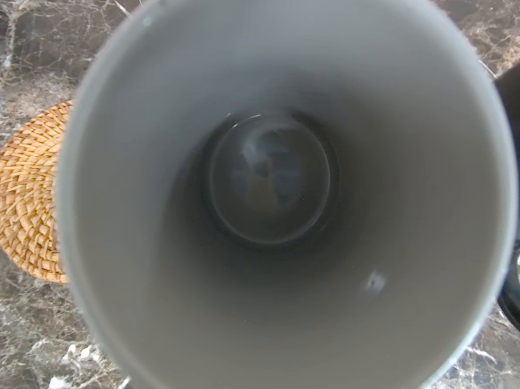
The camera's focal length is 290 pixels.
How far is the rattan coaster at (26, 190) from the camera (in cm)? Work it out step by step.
Real span ≈ 8.7 cm
Opposite edges: (26, 272), (30, 120)
Apparent span = √((30 - 26)² + (272 - 120)²) = 152 px
Depth = focal length · real span / apparent span = 290 · 8.7 / 152 = 16.6 cm
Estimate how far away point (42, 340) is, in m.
0.166
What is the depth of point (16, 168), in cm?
17.9
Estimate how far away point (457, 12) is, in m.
0.224
